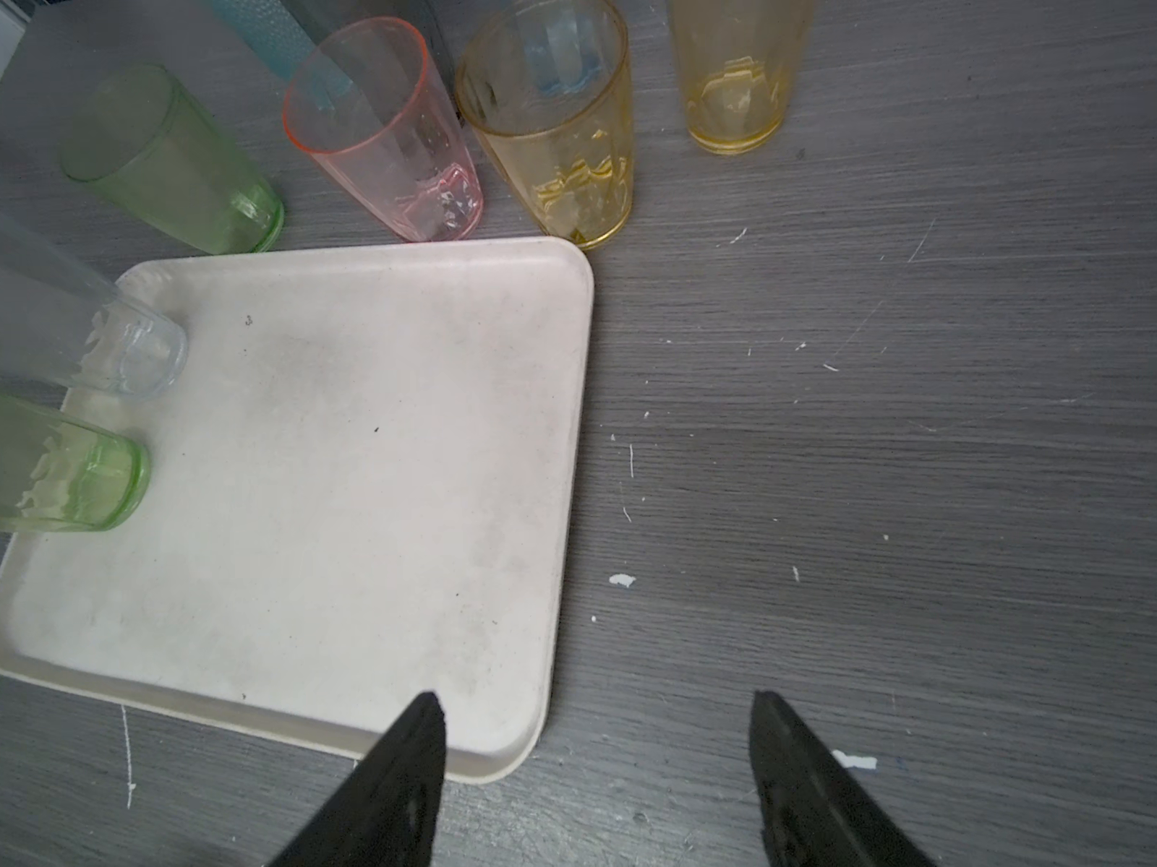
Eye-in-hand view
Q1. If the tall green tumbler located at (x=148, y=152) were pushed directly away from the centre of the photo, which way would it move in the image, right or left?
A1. left

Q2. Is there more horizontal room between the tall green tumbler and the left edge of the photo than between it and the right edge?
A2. no

